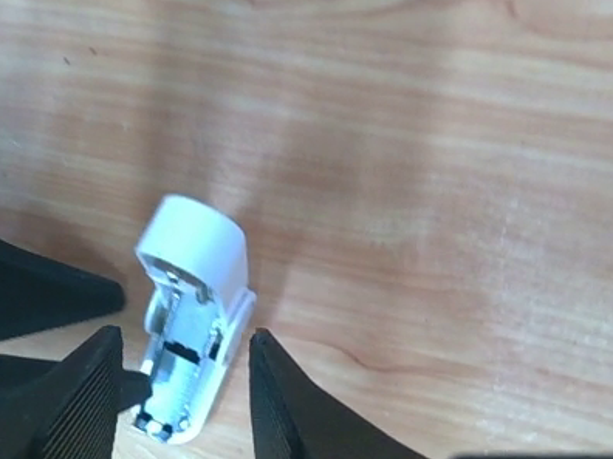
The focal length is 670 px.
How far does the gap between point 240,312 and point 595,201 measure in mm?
104

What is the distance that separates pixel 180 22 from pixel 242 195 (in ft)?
0.187

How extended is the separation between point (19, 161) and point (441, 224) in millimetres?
142

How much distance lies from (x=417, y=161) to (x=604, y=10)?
6.0 centimetres

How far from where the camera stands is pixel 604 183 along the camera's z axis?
0.196 metres

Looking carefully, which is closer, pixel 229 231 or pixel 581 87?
pixel 229 231

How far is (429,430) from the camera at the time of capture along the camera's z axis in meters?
0.217

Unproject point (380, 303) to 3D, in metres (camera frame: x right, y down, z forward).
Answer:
(0.022, 0.023, 0.212)

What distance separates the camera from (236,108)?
20.8cm

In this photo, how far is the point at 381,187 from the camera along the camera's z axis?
0.205m

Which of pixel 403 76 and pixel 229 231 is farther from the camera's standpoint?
pixel 403 76

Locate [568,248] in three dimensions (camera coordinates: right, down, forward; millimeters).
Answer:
(73, 6, 201)

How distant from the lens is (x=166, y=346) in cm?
20.6

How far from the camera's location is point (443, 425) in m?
0.216

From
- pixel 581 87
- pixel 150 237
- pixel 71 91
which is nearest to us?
pixel 150 237

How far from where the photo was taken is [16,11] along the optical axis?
0.696ft

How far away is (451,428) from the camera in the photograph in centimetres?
21.6

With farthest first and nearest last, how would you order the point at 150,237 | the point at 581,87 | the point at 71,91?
the point at 71,91
the point at 581,87
the point at 150,237

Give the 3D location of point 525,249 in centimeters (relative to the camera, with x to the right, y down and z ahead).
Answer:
(6.2, 0.6, 20.2)

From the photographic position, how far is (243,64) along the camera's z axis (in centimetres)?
20.5

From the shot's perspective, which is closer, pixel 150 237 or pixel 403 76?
pixel 150 237

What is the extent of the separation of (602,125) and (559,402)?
8.1 cm

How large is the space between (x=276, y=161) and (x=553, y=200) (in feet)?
0.262
